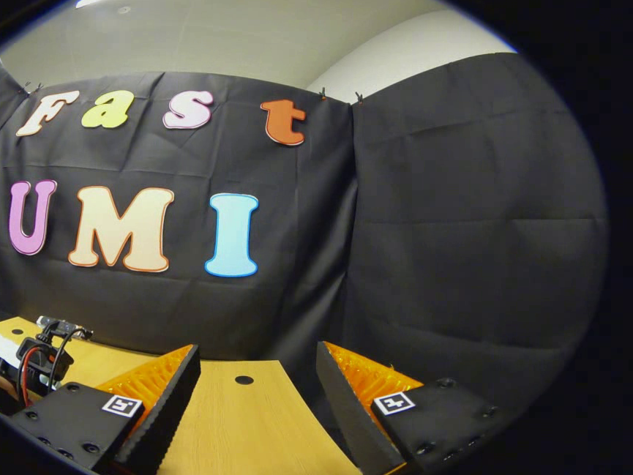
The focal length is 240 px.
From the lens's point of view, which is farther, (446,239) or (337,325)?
(337,325)

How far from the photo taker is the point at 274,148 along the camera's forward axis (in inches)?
33.45

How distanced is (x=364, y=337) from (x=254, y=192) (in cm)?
71.4

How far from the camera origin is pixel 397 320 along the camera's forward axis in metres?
0.700

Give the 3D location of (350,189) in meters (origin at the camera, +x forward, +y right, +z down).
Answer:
(0.992, 0.153, -0.231)

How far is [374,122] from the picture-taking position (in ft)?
3.217

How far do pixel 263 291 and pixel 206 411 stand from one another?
466mm

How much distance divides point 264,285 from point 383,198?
57.6cm

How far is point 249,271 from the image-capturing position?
0.720 meters

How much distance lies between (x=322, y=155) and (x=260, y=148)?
0.899 ft

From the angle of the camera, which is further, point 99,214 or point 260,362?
point 260,362

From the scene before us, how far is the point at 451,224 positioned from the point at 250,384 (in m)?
0.810

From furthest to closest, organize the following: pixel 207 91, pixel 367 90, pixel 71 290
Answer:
pixel 367 90 → pixel 207 91 → pixel 71 290

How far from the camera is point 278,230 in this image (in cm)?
78.7

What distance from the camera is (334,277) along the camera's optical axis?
902mm

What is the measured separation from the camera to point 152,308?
1.824ft

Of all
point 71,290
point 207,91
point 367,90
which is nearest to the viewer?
point 71,290

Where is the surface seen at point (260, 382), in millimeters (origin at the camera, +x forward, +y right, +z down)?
(559, -139, 494)

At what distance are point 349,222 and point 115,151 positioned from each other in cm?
96.6

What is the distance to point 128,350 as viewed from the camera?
51.2 centimetres

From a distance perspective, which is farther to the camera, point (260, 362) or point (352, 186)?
point (352, 186)

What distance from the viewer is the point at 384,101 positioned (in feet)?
3.090

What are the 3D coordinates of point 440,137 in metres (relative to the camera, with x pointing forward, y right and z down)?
(0.706, 0.486, -0.409)
